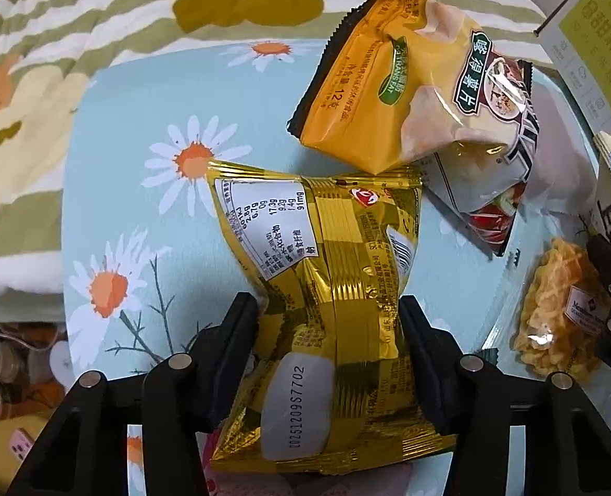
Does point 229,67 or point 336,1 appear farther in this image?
point 336,1

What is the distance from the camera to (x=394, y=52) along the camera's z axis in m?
0.105

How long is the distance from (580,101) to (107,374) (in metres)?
0.397

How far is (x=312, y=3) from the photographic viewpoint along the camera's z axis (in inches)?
16.85

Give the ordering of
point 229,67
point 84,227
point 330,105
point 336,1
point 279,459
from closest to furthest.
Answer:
point 279,459, point 330,105, point 84,227, point 229,67, point 336,1

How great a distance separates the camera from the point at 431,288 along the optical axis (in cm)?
14.4

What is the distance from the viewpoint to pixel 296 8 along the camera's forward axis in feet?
1.374

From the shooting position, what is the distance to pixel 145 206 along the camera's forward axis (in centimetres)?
13.5

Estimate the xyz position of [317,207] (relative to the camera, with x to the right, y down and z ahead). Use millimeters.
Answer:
(4, -12, 99)

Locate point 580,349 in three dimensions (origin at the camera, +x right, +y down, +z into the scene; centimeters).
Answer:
(14.4, 5.9, 11.8)

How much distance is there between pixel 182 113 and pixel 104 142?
0.151ft

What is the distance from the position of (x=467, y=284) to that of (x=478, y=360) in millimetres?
84

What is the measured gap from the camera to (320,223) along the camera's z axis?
0.096 metres

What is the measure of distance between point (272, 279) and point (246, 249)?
14 millimetres

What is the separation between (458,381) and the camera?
0.068 metres

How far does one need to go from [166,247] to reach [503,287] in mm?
169

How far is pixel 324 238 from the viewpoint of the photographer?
9.3cm

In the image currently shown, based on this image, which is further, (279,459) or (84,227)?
(84,227)

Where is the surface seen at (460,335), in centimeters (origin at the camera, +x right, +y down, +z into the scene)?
(7.5, 4.4, 14.0)

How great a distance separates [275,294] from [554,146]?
0.589 ft

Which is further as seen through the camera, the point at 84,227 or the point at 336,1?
the point at 336,1

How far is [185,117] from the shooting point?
148mm

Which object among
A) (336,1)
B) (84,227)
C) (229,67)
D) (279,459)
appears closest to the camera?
(279,459)
